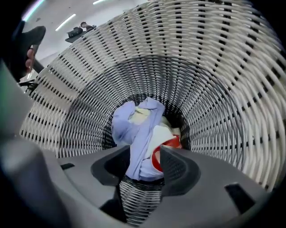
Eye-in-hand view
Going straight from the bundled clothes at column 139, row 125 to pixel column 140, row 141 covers 70 mm.
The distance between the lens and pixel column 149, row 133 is 200 mm.
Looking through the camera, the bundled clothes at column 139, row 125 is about 245 mm away.
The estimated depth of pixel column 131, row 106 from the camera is 267 mm.
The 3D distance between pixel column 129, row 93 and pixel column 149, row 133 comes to 186 mm.
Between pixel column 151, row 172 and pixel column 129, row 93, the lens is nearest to pixel column 151, row 172.
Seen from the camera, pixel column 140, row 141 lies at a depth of 188 mm.
